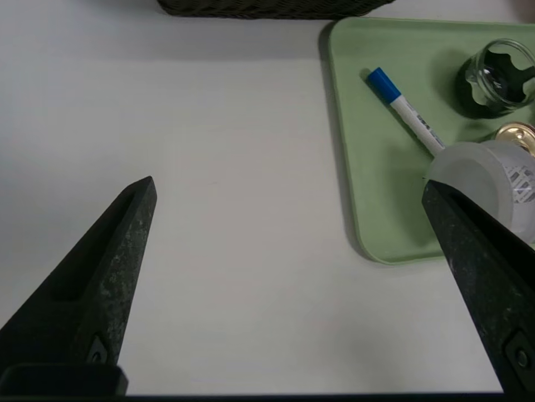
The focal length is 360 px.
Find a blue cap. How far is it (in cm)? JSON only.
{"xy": [379, 80], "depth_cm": 37.5}
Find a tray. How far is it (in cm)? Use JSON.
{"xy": [421, 49], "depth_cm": 41.2}
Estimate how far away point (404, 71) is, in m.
0.402
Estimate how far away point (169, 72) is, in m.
0.350
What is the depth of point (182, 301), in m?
0.313
